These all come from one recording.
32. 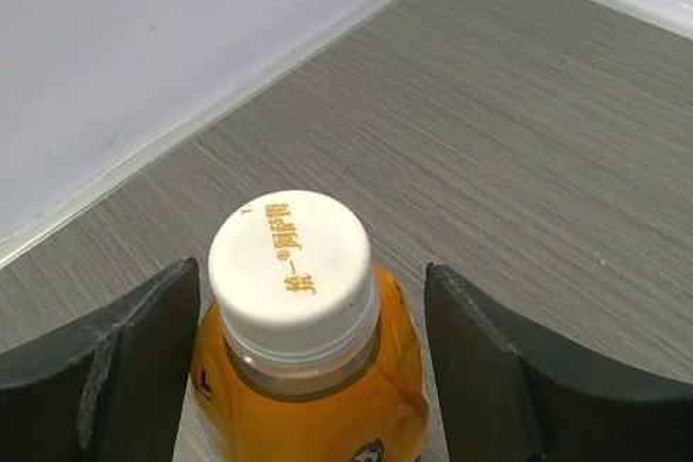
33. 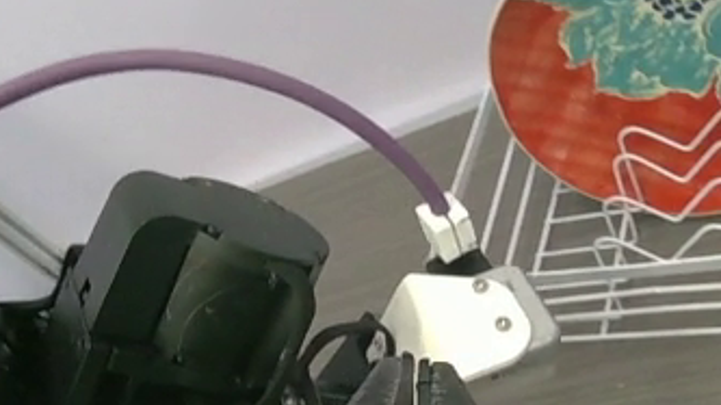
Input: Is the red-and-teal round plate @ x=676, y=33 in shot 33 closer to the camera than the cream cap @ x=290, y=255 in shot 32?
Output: Nope
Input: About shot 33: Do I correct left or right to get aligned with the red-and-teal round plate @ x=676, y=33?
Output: Right
